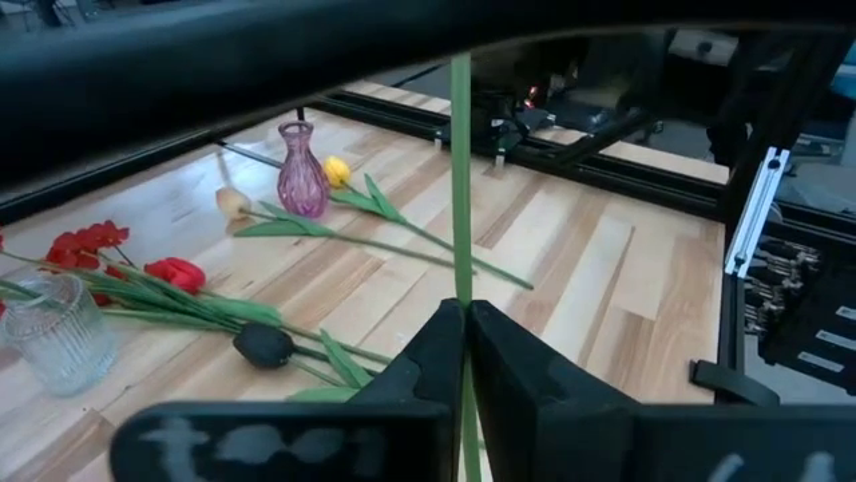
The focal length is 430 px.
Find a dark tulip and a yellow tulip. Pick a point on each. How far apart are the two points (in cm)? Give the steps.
Dark tulip: pixel (262, 342), depth: about 34.6 cm
Yellow tulip: pixel (337, 169), depth: about 57.1 cm
Gap in the image plane: about 17.8 cm
Depth gap = 57.1 - 34.6 = 22.5 cm
Total distance = sqrt(gap in the image plane^2 + depth gap^2) = sqrt(17.8^2 + 22.5^2) = 28.7 cm
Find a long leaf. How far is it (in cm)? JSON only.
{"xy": [391, 213], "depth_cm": 53.6}
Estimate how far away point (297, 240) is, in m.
0.495
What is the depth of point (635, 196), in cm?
59.6
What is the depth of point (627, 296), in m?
0.439
